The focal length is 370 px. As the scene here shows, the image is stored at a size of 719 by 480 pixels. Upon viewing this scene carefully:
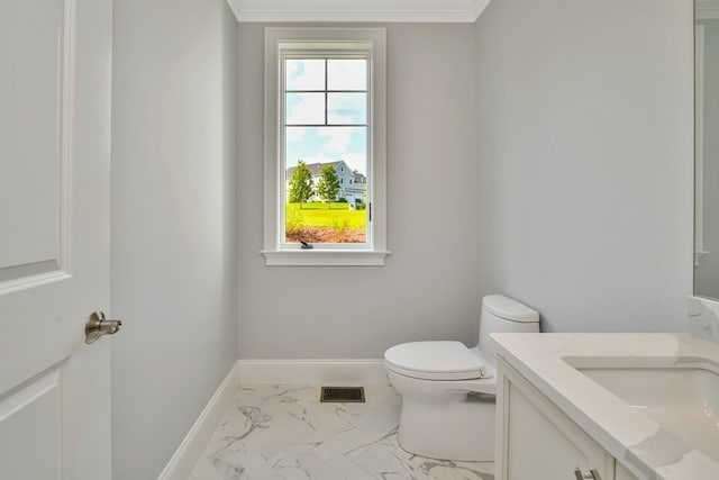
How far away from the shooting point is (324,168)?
8.23ft

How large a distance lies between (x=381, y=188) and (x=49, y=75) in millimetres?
1905

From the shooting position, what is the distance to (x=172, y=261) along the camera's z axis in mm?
1440

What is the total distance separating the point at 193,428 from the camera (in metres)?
1.65

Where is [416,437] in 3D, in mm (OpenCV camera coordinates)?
(266, 926, 1748)

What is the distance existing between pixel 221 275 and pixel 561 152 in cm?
179

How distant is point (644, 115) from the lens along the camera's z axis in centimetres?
114

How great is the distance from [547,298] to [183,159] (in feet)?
5.45

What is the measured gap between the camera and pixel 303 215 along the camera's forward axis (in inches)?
98.7

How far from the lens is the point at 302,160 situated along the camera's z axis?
251cm

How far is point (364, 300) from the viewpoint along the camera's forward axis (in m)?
2.46

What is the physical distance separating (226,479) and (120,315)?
36.2 inches

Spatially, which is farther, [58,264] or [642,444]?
[58,264]

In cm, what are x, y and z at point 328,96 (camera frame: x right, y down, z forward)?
(-21, -97, 251)

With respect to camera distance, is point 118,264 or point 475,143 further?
point 475,143

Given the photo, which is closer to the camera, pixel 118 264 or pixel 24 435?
pixel 24 435

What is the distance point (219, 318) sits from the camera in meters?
2.06

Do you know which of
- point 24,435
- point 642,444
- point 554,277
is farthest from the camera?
point 554,277

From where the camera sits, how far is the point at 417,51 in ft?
7.95

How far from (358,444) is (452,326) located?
3.22ft

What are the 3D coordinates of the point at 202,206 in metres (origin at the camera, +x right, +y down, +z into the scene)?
(-0.75, -0.16, 1.78)

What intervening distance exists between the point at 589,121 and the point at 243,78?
6.54ft

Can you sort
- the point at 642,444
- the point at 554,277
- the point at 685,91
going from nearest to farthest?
1. the point at 642,444
2. the point at 685,91
3. the point at 554,277
